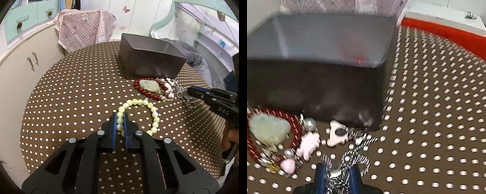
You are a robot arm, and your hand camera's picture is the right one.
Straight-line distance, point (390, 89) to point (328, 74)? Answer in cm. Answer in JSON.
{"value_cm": 8.8}
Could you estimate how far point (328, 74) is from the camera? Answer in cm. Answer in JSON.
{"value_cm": 14.3}
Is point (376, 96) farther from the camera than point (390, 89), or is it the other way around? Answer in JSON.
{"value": "point (390, 89)"}
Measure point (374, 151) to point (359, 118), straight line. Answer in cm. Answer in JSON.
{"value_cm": 2.9}
